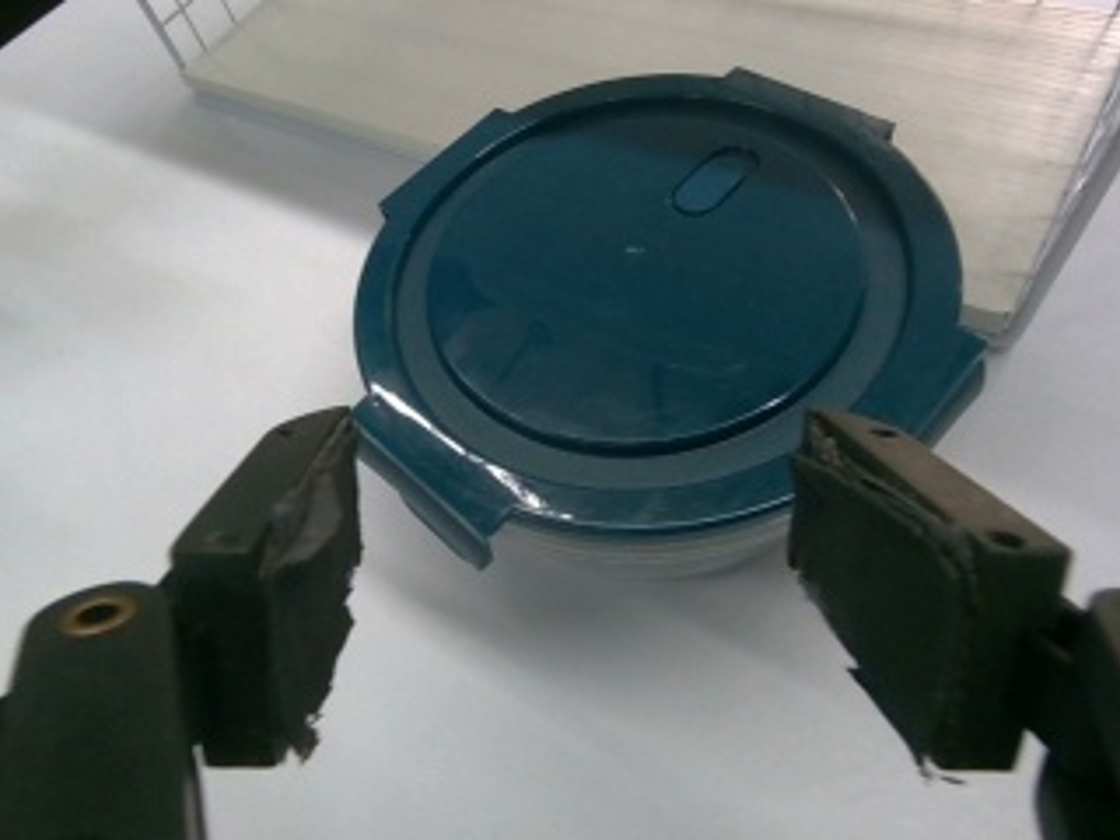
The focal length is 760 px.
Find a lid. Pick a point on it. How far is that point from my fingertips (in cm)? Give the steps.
Where the fingertips would meet: pixel (573, 463), depth ≈ 11.2 cm
Lid: pixel (659, 267), depth ≈ 18.7 cm
Forward = object depth − fingertip depth = 18.7 − 11.2 = 7.5 cm
Right of the fingertips ≈ 2.7 cm
Down from the fingertips ≈ -4.4 cm
Straight-line distance = √(forward² + right² + down²) = √(7.5² + 2.7² + (-4.4)²) = 9.1 cm
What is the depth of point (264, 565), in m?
0.070
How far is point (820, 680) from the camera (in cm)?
19.5
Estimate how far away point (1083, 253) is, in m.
0.244
